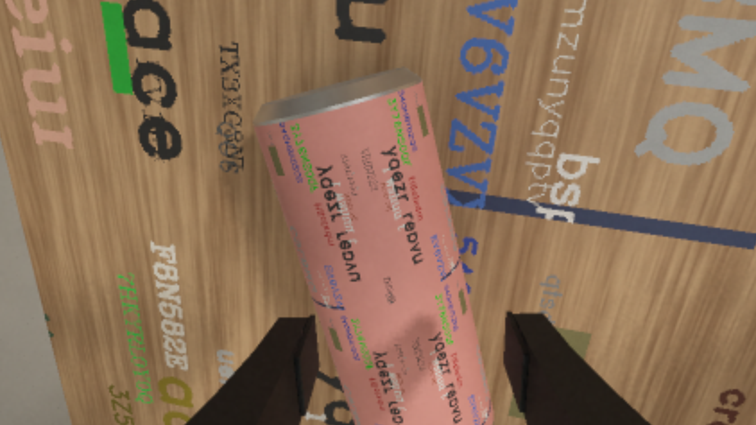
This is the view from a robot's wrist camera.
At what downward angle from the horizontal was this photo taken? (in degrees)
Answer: 66 degrees
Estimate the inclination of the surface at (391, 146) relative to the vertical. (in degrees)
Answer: 46 degrees
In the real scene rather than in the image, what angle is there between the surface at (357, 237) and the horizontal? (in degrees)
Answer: 9 degrees
